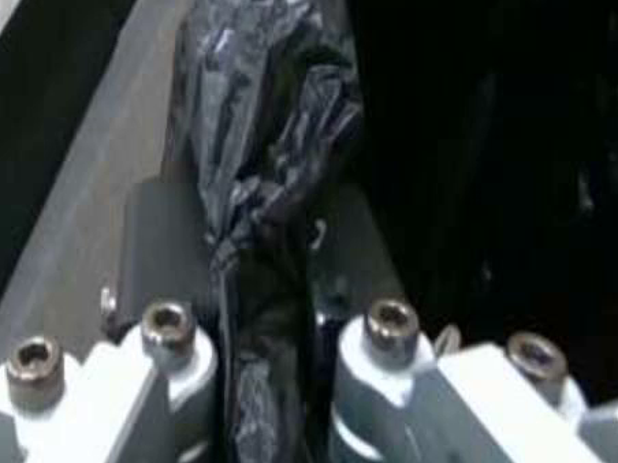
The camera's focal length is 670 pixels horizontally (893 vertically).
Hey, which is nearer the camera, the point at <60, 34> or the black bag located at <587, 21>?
The black bag located at <587, 21>.
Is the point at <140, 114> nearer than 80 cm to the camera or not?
Yes.
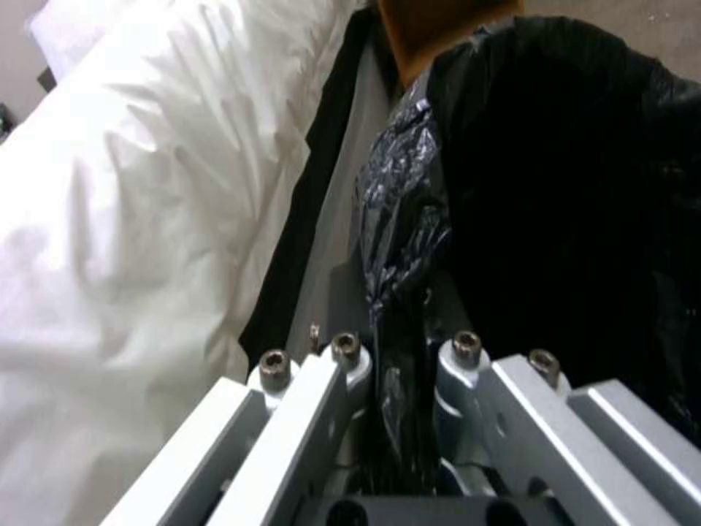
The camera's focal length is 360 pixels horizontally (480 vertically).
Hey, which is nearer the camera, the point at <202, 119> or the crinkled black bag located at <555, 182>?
The crinkled black bag located at <555, 182>.
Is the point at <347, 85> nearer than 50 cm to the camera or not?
No.
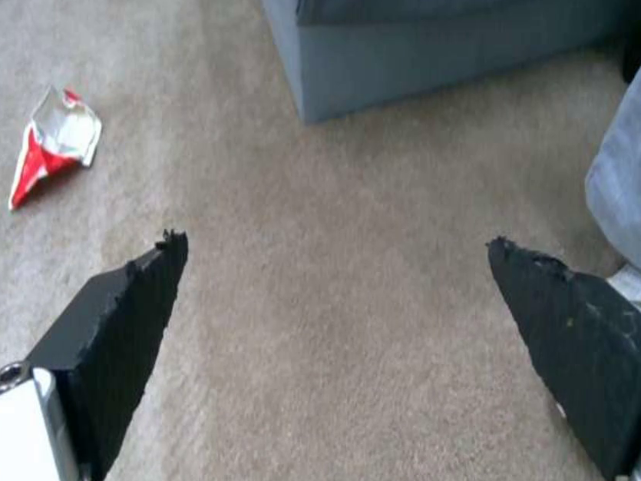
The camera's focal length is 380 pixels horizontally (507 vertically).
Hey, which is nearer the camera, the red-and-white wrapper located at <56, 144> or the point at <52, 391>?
The point at <52, 391>.
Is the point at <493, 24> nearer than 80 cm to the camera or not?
Yes.
